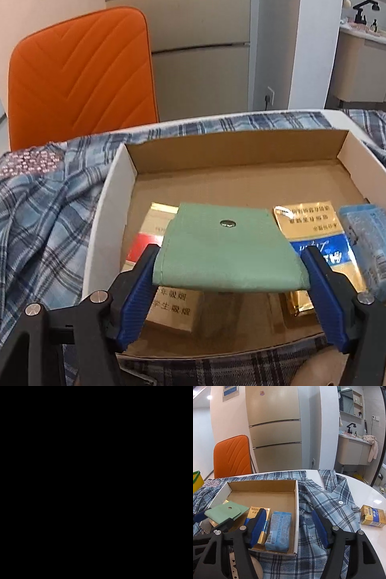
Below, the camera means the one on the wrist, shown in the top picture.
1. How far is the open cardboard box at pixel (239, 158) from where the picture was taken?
24.1 centimetres
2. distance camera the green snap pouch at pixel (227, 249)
11.5 centimetres
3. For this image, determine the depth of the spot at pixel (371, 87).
104.3 centimetres
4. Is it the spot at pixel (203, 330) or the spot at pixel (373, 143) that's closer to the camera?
the spot at pixel (203, 330)
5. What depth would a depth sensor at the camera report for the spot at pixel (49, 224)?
20.0 centimetres
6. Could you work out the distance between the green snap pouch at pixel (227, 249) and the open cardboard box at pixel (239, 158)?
14.3 centimetres
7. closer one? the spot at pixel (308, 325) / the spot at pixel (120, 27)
the spot at pixel (308, 325)
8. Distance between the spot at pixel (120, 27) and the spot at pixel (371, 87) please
139.6 centimetres
